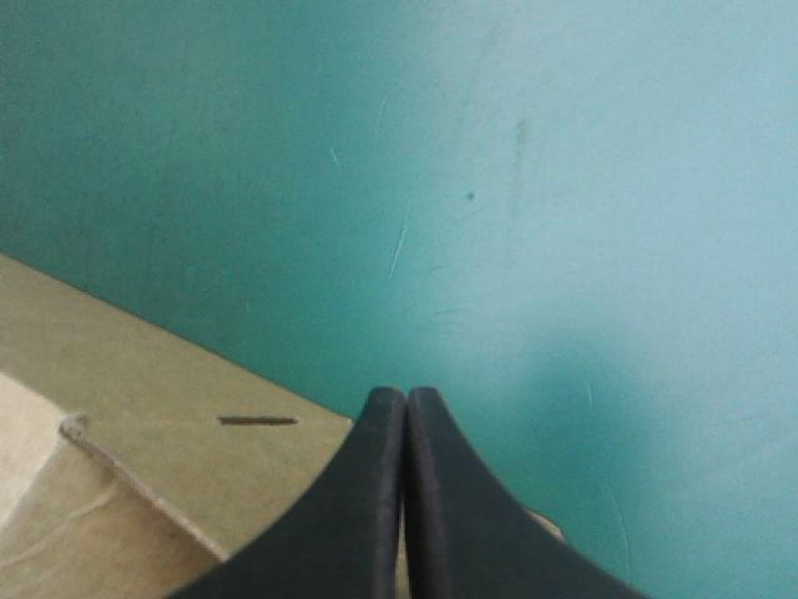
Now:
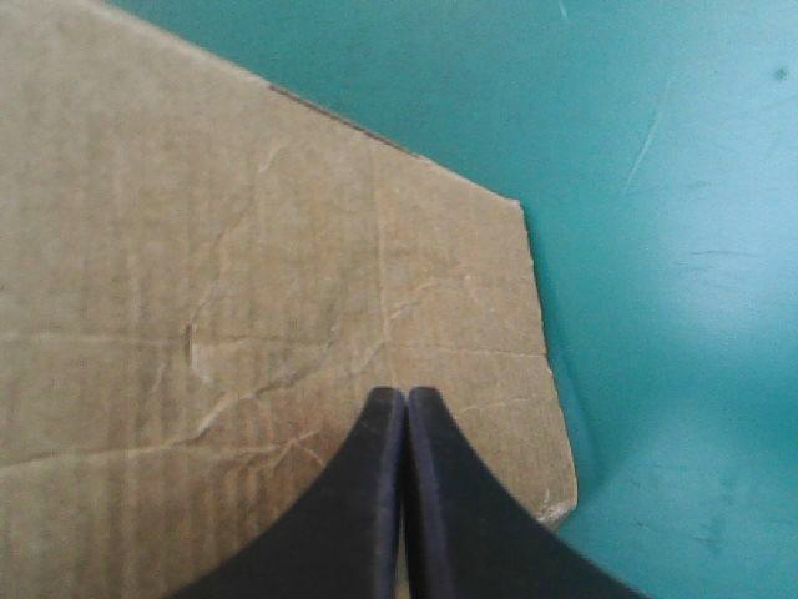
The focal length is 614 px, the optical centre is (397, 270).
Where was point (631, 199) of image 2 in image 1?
[395, 281]
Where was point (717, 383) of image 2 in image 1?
[464, 398]
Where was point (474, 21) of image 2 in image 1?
[269, 163]
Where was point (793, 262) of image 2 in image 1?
[495, 311]
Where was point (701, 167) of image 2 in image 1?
[435, 257]
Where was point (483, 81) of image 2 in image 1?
[280, 205]
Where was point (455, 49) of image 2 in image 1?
[256, 182]
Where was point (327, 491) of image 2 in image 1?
on the gripper
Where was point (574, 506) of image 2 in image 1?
hidden
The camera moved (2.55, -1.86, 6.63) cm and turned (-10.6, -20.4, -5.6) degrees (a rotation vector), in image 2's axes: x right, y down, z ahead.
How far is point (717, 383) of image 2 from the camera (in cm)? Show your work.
In image 1: (464, 398)
Lens distortion: small
Corrected for the turn = (464, 398) rotated by (10.6, 20.4, 5.6) degrees = (692, 307)
Parallax in y = 307 − 383 = -76 px
Pixels from centre = 307 − 270 = 37 px
Depth = (focal length × move down − pixels from centre × move ahead) ÷ parallax = (614 × (-1.86) − 37 × 6.63) ÷ (-76) = (-1142.04 − 245.31) ÷ (-76) = -1387.35 ÷ (-76) = 18.3 cm
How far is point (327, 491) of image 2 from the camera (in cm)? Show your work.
In image 1: it moves with the camera, so can't triangulate
Depth ≈ 8.2 cm
